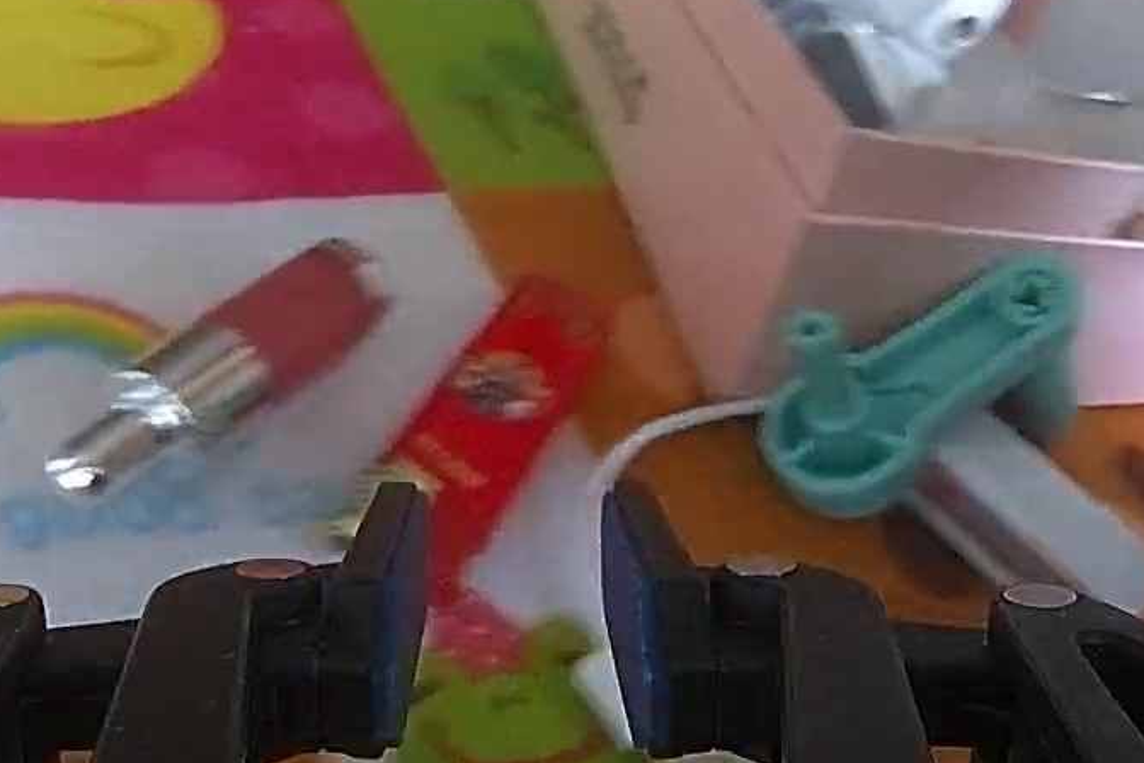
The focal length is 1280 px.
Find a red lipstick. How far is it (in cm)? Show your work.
Pixel: (254, 351)
Opposite edges: (186, 327), (247, 419)
Span in pixels = √((247 − 186)² + (419 − 327)²) = 110 px
Actual span ≈ 1.8 cm
Distance = focal length × actual span / span in pixels = 1280 × 1.8 / 110 = 20.9 cm
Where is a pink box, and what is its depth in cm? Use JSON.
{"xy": [756, 196], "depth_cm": 24.2}
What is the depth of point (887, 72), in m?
0.352
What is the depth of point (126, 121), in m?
0.281
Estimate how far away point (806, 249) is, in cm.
22.7
